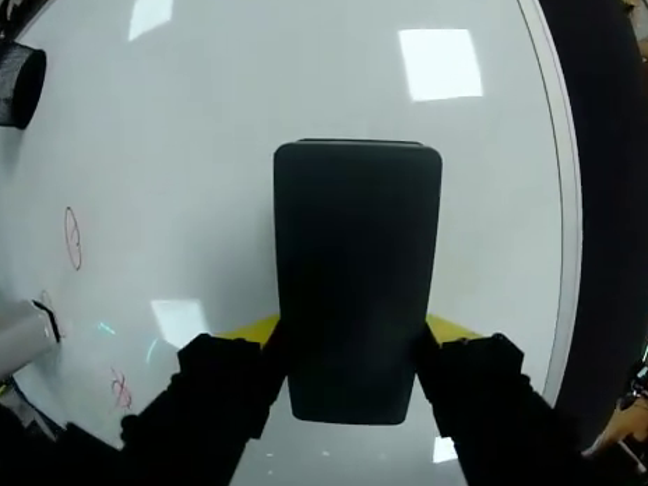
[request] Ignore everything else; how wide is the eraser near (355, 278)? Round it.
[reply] about 5 centimetres
